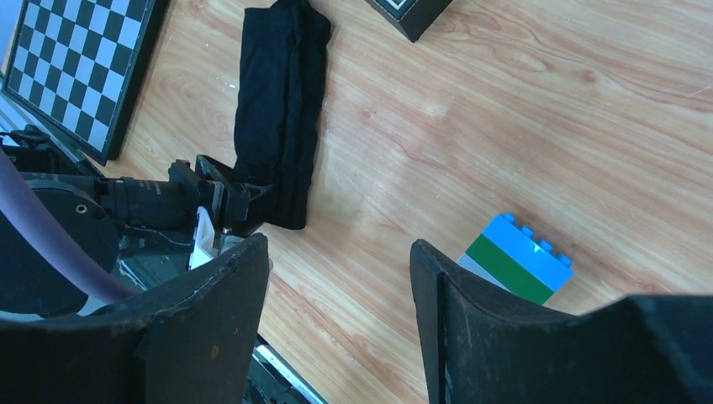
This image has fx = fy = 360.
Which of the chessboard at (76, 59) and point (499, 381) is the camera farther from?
chessboard at (76, 59)
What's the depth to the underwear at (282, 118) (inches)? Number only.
14.4
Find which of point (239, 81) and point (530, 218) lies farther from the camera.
point (239, 81)
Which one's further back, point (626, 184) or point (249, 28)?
point (249, 28)
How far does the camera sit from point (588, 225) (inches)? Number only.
10.6
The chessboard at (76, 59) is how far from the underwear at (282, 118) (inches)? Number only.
14.9
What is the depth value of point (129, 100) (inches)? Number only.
18.8
